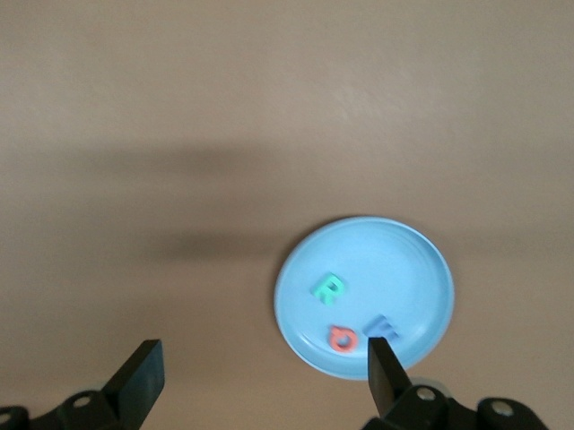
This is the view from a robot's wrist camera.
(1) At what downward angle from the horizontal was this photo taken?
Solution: 76 degrees
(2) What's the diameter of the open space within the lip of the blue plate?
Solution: 188 mm
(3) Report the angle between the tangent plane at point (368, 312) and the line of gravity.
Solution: 88 degrees
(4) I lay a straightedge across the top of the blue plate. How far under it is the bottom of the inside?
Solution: 21 mm
